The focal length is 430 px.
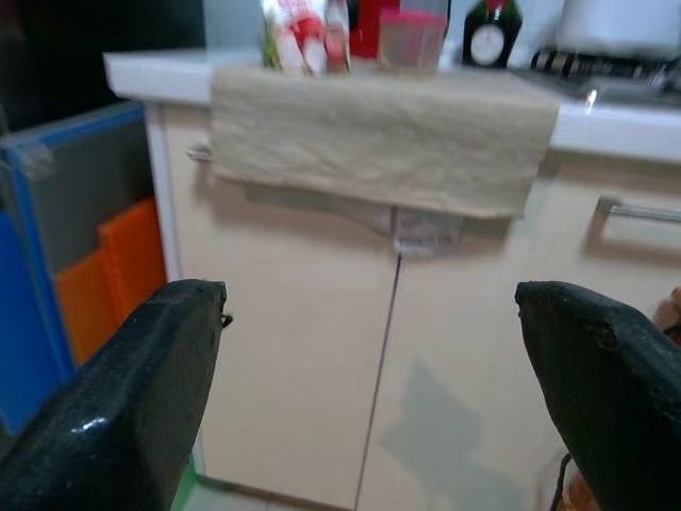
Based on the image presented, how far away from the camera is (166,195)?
49.0cm

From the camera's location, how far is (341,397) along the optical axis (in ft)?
1.947

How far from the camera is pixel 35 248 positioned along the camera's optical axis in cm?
45.0

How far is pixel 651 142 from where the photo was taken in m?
0.363

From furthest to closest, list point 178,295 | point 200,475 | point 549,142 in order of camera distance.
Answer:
point 200,475 → point 549,142 → point 178,295

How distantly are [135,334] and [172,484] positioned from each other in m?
0.027

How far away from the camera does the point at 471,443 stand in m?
0.584

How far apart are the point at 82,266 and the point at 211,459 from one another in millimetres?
406

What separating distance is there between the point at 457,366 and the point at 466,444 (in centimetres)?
14.1

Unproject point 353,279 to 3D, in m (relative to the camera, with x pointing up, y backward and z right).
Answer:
(-0.033, -0.498, 0.020)

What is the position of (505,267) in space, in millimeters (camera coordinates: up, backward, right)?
(-18, -454, 180)

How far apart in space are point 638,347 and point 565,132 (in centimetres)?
36.3

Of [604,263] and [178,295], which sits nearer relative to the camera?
[178,295]

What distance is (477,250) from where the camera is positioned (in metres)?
0.451

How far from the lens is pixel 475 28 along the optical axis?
743 mm

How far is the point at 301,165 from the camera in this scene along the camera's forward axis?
0.416 m

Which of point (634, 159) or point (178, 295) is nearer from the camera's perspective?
point (178, 295)

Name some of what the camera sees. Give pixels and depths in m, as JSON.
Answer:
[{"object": "cream cabinet doors", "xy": [394, 352], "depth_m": 0.538}]
